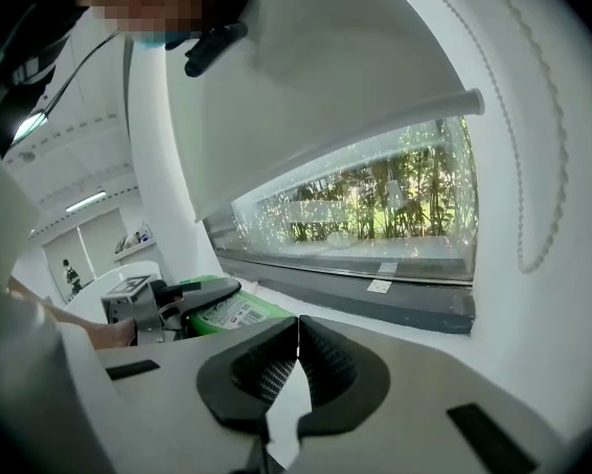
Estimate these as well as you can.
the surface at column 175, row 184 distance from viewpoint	53.3 centimeters.
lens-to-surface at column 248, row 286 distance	55.9 centimeters.
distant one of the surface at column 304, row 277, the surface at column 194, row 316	The surface at column 304, row 277.
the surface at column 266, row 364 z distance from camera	7.0 centimeters.
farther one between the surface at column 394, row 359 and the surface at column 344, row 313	The surface at column 344, row 313.
